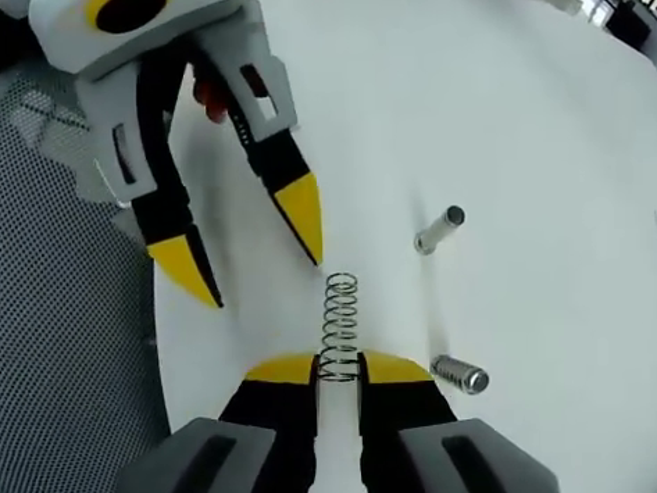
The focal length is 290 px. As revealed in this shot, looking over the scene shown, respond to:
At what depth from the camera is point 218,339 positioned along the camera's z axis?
186 mm

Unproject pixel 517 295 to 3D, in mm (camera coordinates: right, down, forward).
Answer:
(143, 39, 188)

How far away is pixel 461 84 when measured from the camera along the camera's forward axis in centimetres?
24.1

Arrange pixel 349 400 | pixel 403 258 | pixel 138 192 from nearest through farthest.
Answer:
pixel 138 192 < pixel 349 400 < pixel 403 258

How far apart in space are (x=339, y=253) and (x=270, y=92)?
0.387 feet

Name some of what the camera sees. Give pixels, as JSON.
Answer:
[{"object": "spring", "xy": [341, 314]}]

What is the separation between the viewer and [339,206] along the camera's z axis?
20.9 cm

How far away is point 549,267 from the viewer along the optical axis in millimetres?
193

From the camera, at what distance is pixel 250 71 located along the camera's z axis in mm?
105

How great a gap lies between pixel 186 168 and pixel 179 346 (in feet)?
0.468

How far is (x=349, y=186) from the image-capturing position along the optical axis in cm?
21.3

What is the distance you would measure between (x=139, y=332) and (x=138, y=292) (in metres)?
0.034

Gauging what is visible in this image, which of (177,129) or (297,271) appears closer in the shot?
(297,271)

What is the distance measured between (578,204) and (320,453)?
0.307m

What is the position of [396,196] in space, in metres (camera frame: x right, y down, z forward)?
(0.050, -0.036, 0.210)

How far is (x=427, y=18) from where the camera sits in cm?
27.4

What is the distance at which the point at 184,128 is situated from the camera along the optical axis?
23.3 cm
